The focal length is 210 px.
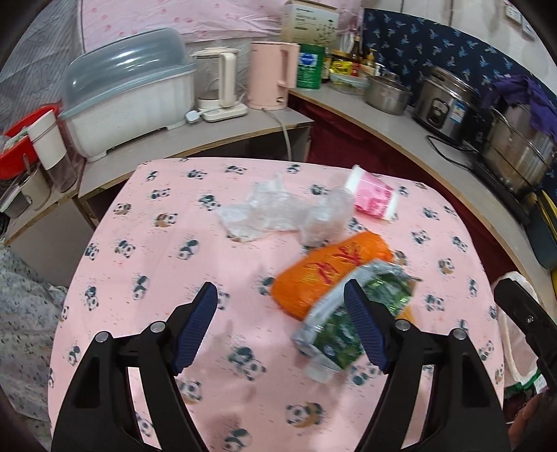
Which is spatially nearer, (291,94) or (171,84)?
(171,84)

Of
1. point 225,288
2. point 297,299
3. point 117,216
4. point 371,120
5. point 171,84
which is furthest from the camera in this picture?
point 371,120

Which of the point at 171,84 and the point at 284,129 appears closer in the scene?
the point at 171,84

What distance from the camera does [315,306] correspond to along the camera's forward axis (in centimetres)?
18.3

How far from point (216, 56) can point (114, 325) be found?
0.643 m

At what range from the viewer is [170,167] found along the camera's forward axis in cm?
36.9

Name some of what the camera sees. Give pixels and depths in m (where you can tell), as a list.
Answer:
- table (146,243): 0.253 m
- clear plastic bag (279,212)
- orange wrapper (327,271): 0.212 m

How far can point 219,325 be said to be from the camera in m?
0.198

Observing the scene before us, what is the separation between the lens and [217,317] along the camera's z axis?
0.666ft

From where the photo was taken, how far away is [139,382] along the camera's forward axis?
140 millimetres

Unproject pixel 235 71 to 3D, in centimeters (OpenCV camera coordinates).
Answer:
(-11.9, -41.9, 46.3)

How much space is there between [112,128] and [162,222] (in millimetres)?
370

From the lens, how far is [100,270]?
0.708 feet

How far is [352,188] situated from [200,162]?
0.281 m

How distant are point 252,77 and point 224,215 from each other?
561 millimetres

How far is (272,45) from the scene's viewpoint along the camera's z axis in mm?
471

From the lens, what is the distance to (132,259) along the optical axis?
0.235 meters

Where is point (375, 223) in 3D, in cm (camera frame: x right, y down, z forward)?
(14.8, -0.3, 30.6)
